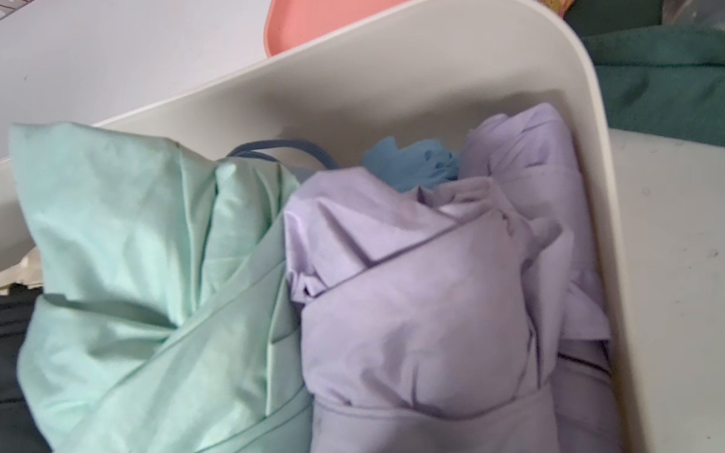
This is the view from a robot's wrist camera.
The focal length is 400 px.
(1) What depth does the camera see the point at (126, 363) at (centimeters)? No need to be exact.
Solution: 10
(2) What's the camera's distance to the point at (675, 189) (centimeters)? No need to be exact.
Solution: 16
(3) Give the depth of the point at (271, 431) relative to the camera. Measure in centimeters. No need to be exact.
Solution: 9
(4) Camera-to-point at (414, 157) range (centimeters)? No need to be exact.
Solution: 16
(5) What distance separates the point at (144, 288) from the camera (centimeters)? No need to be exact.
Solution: 10
